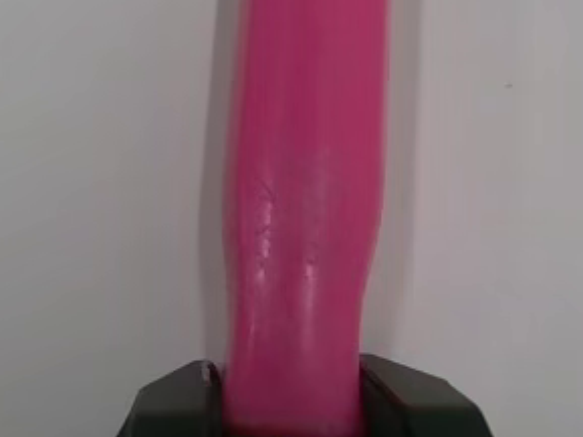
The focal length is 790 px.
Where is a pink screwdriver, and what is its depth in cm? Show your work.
Pixel: (309, 125)
Opposite edges: (232, 302), (361, 309)
Apparent span = sqrt((361 - 232)^2 + (309 - 302)^2) = 129 px
Actual span: about 1.5 cm
Depth = focal length * actual span / apparent span = 790 * 1.5 / 129 = 9.2 cm
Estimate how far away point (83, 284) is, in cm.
10.6
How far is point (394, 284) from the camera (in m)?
0.106
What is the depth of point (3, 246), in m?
0.108
